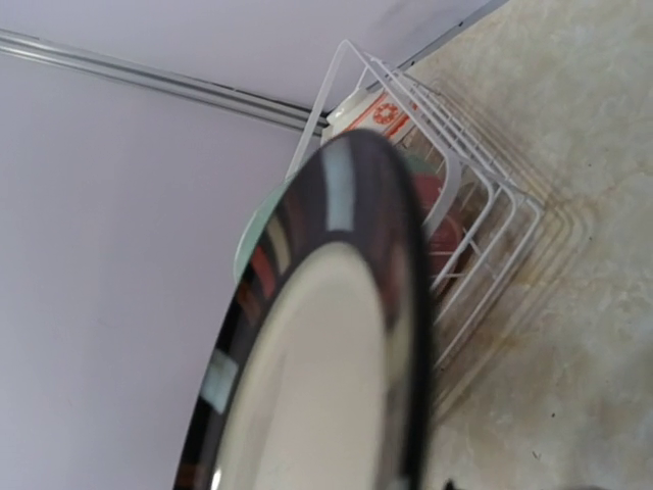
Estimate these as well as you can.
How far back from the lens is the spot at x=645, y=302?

28.3 centimetres

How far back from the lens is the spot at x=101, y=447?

75.4 centimetres

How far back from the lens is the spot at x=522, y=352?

37.1 centimetres

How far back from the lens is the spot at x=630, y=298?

29.4 centimetres

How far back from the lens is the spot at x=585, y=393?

31.0 centimetres

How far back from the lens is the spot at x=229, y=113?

88.7 centimetres

